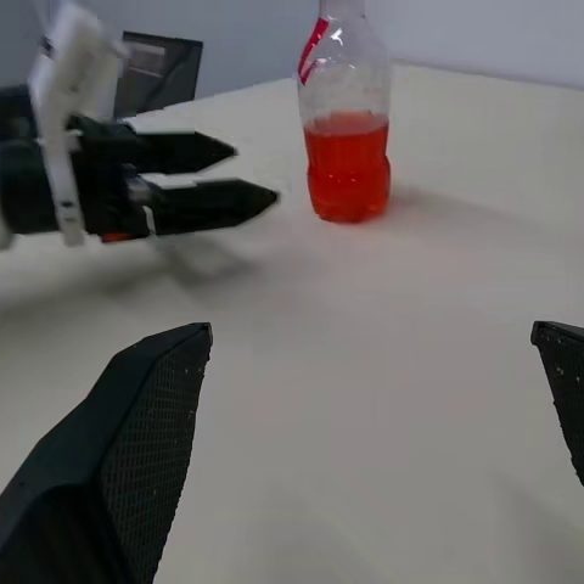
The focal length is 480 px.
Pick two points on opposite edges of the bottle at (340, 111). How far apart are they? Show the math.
Real size ~ 5.8 cm
Edge pixels: (301, 111), (388, 111)
Apparent size = 388 - 301 = 87 px
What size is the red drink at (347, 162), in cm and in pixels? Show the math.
Real size ~ 7.8 cm
Edge pixels: (346, 112), (349, 221)
Apparent size = sqrt((349 - 346)**2 + (221 - 112)**2) = 109 px
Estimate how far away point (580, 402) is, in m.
0.086
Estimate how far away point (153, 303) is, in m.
0.290
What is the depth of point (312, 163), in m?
0.333
